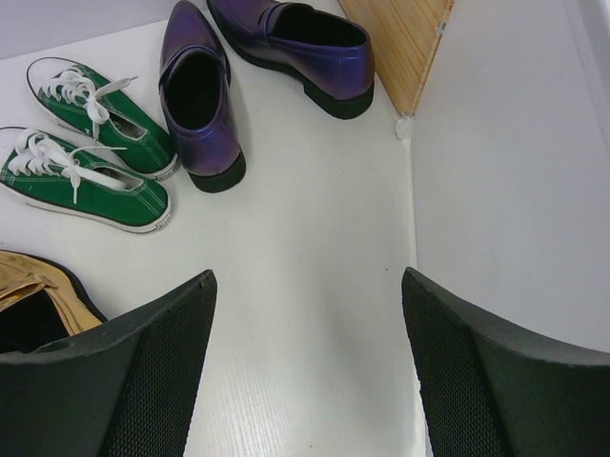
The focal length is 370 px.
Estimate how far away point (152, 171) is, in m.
0.461
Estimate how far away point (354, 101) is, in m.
0.489
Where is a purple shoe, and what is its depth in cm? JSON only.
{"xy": [195, 70], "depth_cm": 44.5}
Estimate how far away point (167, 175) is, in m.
0.478
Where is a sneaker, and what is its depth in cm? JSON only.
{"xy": [53, 175], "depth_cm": 42.5}
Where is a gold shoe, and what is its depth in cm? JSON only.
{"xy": [48, 307], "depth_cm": 37.3}
